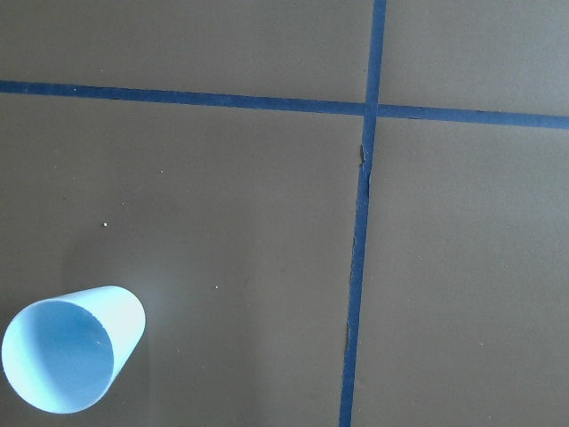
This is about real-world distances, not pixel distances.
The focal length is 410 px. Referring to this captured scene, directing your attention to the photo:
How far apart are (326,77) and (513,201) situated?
18.3cm

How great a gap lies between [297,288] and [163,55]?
221 millimetres

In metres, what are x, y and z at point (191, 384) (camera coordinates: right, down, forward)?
(-0.080, 0.147, 0.351)

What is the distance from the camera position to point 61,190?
1.129 ft

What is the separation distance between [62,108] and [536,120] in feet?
1.274

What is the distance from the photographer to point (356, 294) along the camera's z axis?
0.344 meters

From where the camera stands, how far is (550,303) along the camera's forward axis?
1.117 feet

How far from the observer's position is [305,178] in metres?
0.339

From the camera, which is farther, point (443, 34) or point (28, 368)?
point (443, 34)

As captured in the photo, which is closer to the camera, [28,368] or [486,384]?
[28,368]

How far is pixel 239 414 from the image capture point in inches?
13.84

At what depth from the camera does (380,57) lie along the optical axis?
33.2 cm

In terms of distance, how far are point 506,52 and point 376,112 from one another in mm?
114

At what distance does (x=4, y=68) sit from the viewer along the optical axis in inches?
13.35

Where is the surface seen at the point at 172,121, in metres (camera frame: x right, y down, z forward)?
(-0.093, -0.075, 0.339)

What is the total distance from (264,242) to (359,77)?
0.155 meters

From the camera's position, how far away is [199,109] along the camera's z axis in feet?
1.108

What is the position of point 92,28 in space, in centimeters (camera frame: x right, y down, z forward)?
(-15.8, -15.1, 33.6)

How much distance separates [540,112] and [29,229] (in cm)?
43.4

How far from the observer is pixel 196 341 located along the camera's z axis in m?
0.349

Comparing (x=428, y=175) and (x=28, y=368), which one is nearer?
(x=28, y=368)
